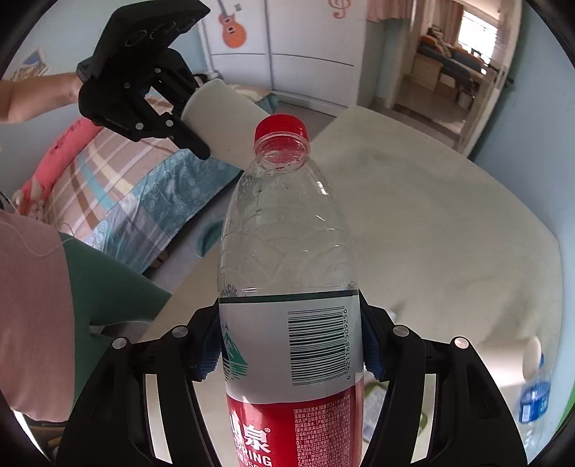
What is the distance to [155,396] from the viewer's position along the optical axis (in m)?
0.175

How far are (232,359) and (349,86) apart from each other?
1.847 meters

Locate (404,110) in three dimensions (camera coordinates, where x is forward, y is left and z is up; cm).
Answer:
(182.0, -120.3, 131.5)

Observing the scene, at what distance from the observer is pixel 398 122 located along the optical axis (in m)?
0.405

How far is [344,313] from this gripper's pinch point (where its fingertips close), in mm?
60

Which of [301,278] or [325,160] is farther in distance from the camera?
[325,160]

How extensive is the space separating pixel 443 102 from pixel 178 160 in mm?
3243

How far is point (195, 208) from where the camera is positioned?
105.6cm

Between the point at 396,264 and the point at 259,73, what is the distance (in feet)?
7.296

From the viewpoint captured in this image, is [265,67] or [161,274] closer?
[161,274]

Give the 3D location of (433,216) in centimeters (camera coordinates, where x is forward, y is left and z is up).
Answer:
(28.3, -21.6, 2.9)

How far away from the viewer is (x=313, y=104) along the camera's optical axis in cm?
166.5

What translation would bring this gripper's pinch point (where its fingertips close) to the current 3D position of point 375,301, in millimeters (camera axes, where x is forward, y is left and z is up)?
(101, -95, -39)

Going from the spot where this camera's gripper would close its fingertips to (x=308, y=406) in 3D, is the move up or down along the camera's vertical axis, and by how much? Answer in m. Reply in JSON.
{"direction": "down", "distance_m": 0.021}

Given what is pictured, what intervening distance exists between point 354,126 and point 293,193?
1.269 feet

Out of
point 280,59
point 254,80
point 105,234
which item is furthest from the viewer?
point 254,80

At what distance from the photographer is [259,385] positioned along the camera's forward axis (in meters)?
0.062

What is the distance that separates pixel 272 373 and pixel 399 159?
0.388m

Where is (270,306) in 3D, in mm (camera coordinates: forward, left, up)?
(68, 7, -23)

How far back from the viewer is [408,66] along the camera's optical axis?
210.8cm

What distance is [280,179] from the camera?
0.298 feet

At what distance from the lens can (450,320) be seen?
0.678ft

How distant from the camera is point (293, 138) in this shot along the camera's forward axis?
11.4cm

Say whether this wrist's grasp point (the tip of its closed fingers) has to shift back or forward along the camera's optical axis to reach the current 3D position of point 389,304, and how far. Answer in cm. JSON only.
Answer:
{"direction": "forward", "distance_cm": 9.8}

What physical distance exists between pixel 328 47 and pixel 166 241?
1.708m

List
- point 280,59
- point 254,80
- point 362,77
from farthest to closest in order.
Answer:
point 254,80
point 280,59
point 362,77

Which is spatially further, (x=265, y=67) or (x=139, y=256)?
(x=265, y=67)
